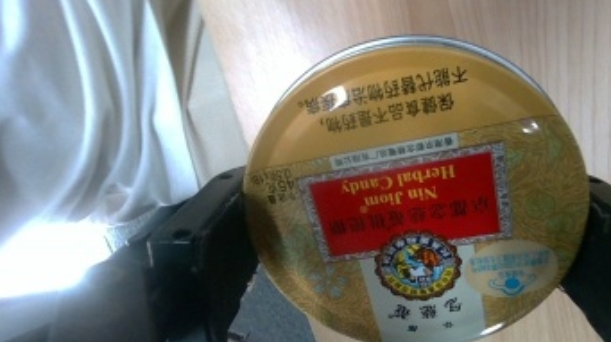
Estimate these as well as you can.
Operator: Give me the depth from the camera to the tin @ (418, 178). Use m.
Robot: I'd say 0.075 m.
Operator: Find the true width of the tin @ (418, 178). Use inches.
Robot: 2.7 in
